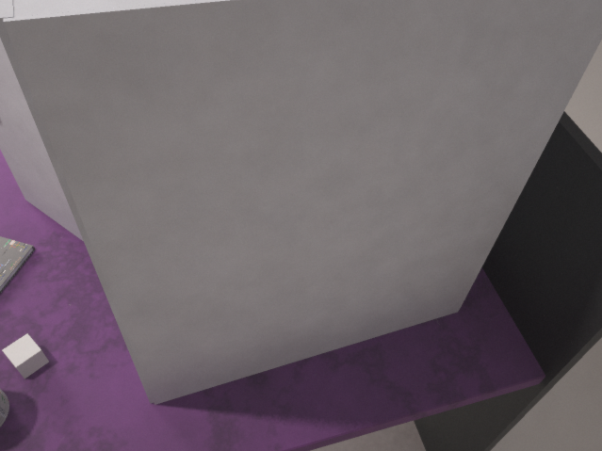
(1) the block at <25, 356> vs the surface at <290, 154>, which is further away
1. the block at <25, 356>
2. the surface at <290, 154>
Solution: 1
(2) the surface at <20, 157> vs the surface at <315, 149>, which is further away
1. the surface at <315, 149>
2. the surface at <20, 157>
Solution: 2
(3) the surface at <479, 196> vs the surface at <329, 336>, which is further away
1. the surface at <479, 196>
2. the surface at <329, 336>
Solution: 2
(4) the surface at <526, 68> vs the surface at <57, 214>, which is further away
1. the surface at <526, 68>
2. the surface at <57, 214>
Solution: 2
(5) Say how far the surface at <329, 336> is from the block at <25, 356>.
1. 20.0 centimetres
2. 40.8 centimetres
Solution: 2
(6) how far is the surface at <526, 68> from the surface at <57, 214> in real life
1. 190.6 centimetres
2. 46.3 centimetres
3. 119.0 centimetres
4. 74.2 centimetres
Solution: 4
